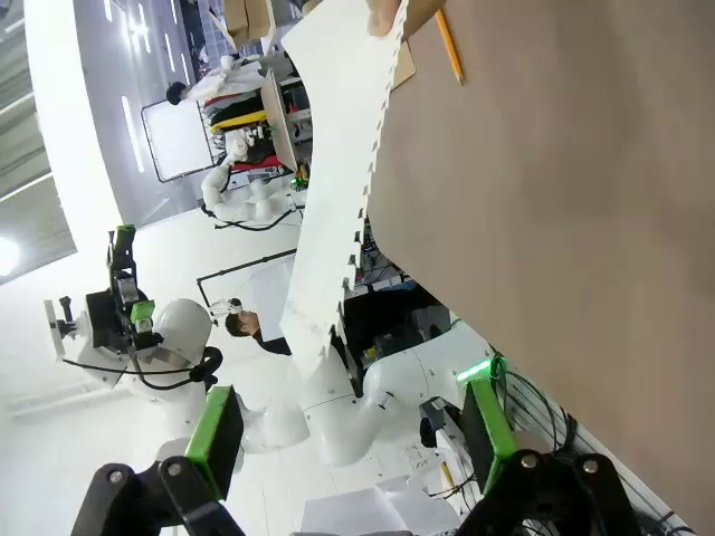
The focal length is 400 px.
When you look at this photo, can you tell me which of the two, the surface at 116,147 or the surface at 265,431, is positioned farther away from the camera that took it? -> the surface at 116,147
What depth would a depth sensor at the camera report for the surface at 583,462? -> 0.084 m
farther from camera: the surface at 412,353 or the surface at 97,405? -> the surface at 97,405
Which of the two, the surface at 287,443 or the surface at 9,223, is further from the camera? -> the surface at 9,223
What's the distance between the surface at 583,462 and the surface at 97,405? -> 4.986 m
